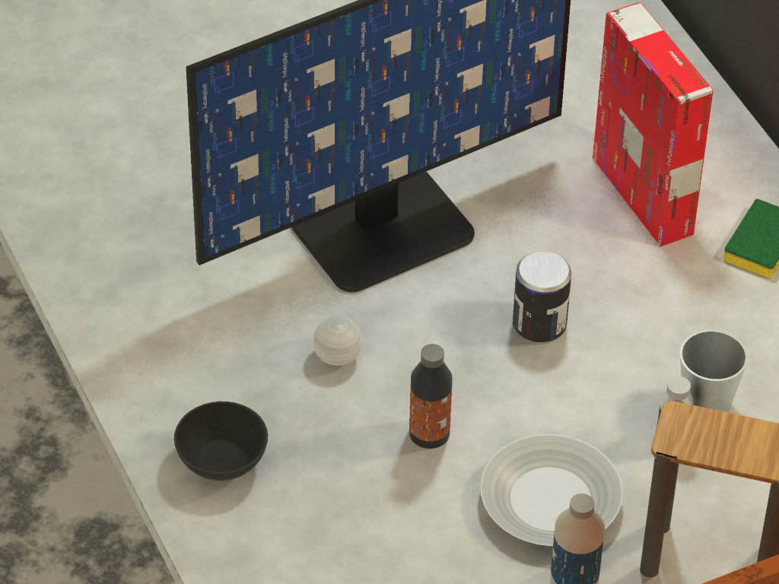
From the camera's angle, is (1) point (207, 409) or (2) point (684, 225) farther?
(2) point (684, 225)

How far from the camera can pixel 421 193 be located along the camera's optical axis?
3.990 meters

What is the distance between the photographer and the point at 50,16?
4.246 m

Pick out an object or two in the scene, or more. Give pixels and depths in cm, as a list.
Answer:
- plate (547, 484): 364.5 cm

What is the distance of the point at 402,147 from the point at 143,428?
52.8 cm

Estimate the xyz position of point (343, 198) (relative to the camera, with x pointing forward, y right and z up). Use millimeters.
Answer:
(3851, -63, 129)

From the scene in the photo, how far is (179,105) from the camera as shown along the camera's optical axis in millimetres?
4119

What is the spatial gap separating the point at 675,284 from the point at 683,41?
1.634ft

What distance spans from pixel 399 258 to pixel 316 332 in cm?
21.2

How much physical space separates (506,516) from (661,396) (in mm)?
261

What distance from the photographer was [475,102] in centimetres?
386.5

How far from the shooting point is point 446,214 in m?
3.964

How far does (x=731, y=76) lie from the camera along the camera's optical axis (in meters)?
4.198

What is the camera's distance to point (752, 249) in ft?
12.808

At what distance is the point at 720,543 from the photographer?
11.778 feet

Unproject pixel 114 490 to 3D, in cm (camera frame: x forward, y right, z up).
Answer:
(450.8, -44.0, -31.7)

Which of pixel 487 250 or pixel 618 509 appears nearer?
pixel 618 509
